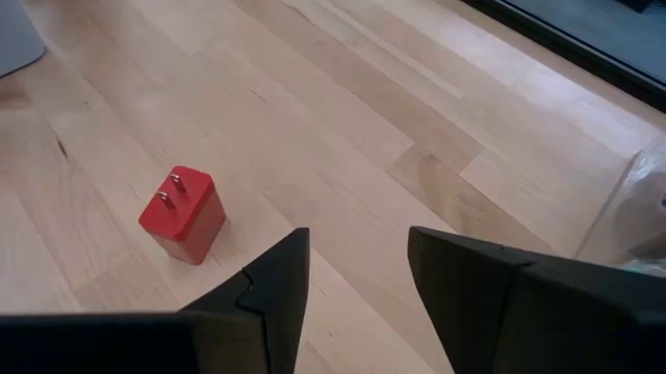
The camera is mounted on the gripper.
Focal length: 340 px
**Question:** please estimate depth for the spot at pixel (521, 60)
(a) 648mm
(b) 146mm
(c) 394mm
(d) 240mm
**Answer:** c

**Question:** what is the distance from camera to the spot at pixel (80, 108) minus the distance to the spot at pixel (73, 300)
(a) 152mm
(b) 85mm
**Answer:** b

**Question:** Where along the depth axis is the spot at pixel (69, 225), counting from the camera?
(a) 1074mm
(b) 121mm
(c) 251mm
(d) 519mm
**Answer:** c

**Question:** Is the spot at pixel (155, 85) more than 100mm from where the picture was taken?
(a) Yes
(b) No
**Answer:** a

